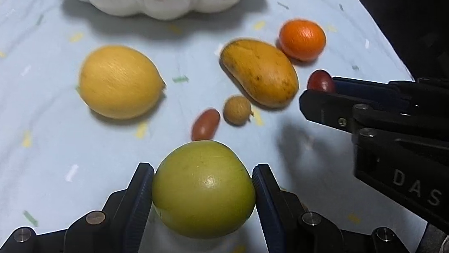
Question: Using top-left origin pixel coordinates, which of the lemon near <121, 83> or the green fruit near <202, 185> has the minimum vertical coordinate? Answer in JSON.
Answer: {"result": "the lemon"}

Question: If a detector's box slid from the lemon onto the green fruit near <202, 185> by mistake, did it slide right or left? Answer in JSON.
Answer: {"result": "right"}

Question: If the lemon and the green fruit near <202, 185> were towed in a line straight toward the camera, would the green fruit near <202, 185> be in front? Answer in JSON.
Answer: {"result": "yes"}

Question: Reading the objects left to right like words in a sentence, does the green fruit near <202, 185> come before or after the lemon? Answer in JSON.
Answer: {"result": "after"}

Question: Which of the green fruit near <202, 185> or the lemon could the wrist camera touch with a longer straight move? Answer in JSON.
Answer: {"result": "the lemon"}

